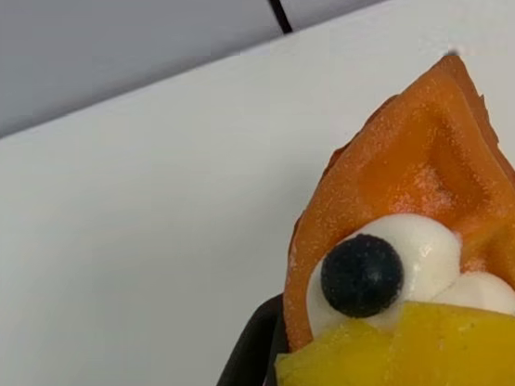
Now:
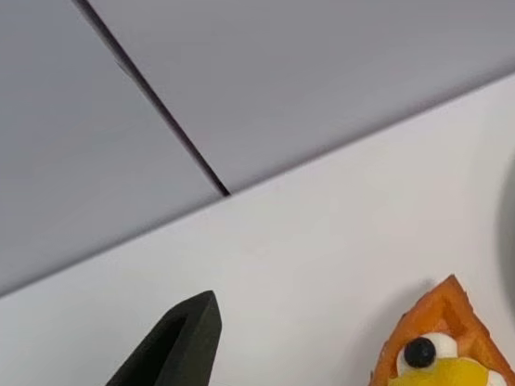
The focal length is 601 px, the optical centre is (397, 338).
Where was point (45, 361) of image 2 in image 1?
[49, 244]
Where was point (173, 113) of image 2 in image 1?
out of view
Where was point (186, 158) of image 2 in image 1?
out of view
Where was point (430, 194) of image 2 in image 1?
out of view
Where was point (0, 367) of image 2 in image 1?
out of view
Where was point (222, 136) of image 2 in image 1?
out of view
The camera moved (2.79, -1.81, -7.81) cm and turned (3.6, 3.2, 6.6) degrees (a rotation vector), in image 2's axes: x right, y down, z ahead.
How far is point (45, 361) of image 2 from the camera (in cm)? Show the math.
Match in image 1: (49, 244)
Lens distortion: small
Without the rotation = (49, 244) rotated by (-3.6, -3.2, -6.6) degrees = (-2, 323)
Parallax in x = -2 - 45 = -47 px
Pixels from centre = -2 - 397 = -399 px
Depth = (focal length * move right - pixels from centre * move ahead) / parallax = (601 * 2.79 - (-399) * (-7.81)) / (-47) = (1676.79 - 3116.19) / (-47) = -1439.4 / (-47) = 30.6 cm
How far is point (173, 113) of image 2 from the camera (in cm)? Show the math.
Match in image 1: out of view, so can't triangulate
Depth by eye: about 26.1 cm
